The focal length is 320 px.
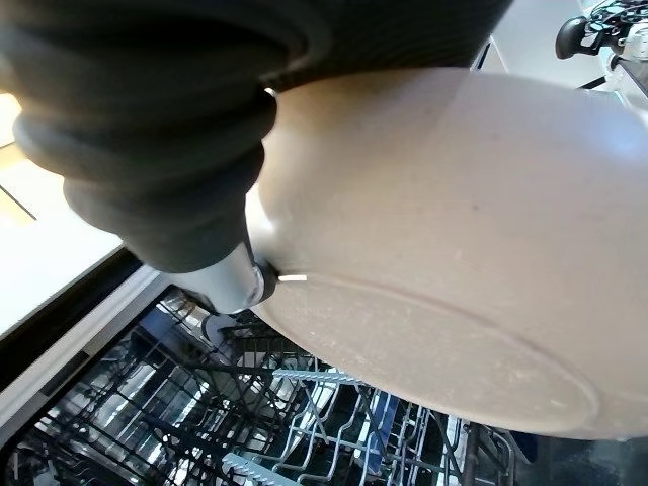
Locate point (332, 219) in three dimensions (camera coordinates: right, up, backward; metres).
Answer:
(0.007, 0.011, -0.088)

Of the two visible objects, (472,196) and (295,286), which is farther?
(295,286)

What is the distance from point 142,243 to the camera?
2.83 inches

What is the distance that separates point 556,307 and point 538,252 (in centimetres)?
1.7

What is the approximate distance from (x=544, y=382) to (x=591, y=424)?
0.103 ft

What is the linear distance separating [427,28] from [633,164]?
46 millimetres

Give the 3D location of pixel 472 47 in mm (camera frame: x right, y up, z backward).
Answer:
(33, 43, -66)

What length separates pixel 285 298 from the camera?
12.7 centimetres

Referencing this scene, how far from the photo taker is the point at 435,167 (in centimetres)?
7.1

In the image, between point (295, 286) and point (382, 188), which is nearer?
point (382, 188)

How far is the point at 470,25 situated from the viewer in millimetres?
61

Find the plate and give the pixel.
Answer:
(456,253)

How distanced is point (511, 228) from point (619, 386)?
2.54 inches

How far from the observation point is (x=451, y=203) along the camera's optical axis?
0.074 m

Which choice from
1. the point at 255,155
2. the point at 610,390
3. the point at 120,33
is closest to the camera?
the point at 120,33

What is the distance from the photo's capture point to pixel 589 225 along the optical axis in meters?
0.067

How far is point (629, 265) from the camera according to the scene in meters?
0.068

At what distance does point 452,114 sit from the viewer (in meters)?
0.066
